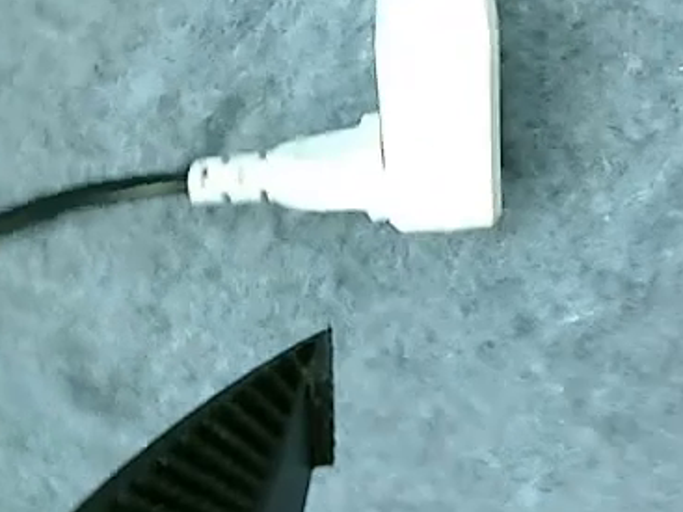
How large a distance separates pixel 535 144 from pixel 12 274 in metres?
0.123

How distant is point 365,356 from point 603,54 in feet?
0.290

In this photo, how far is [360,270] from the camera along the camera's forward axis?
19.6 centimetres

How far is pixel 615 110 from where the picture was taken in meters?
0.178

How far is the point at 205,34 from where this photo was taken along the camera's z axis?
178 mm

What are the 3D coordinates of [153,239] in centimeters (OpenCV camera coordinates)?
(-4.3, -0.4, 19.4)

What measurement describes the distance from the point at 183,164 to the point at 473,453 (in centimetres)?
10.1

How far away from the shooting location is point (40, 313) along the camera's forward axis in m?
0.202

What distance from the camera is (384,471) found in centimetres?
21.6

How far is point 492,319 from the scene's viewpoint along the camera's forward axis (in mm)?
199

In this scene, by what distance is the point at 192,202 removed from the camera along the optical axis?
19.1 cm

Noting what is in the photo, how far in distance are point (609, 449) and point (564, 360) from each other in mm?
28

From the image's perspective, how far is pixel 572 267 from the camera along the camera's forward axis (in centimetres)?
19.2

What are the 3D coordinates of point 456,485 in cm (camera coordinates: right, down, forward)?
(3.0, 5.9, 21.6)

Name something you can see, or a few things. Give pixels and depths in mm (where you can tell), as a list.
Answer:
- white plug [289,170]: 179 mm
- white outlet socket [440,71]
